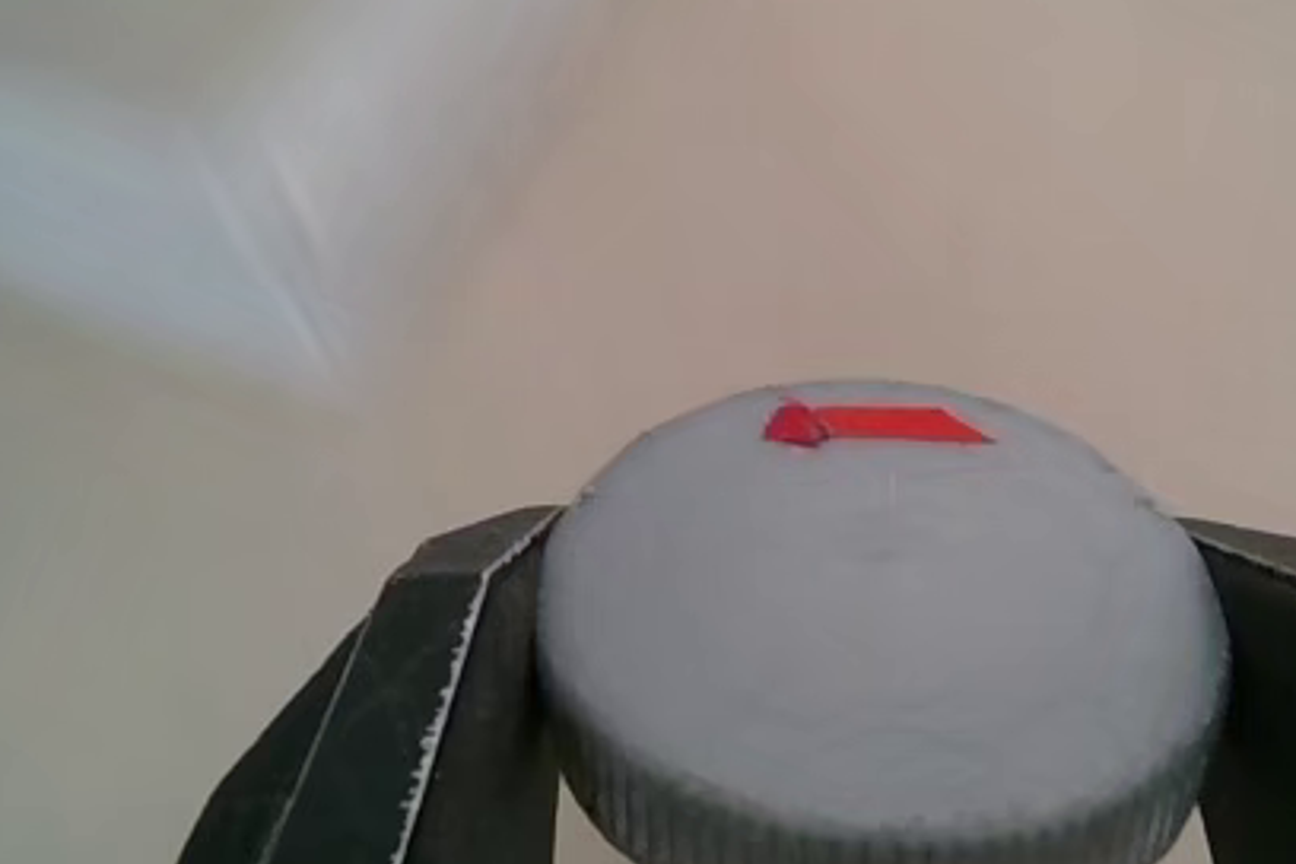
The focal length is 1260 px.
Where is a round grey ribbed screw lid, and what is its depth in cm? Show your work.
Position in the image: (887, 659)
Opposite edges: (541, 667), (1227, 667)
Size in the image = 1227 - 541 = 686 px
Physical size: about 4.4 cm
Depth = focal length * physical size / size in the image = 1260 * 4.4 / 686 = 8.1 cm
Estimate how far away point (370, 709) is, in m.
0.067
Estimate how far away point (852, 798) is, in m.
0.070
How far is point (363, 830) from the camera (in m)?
0.061
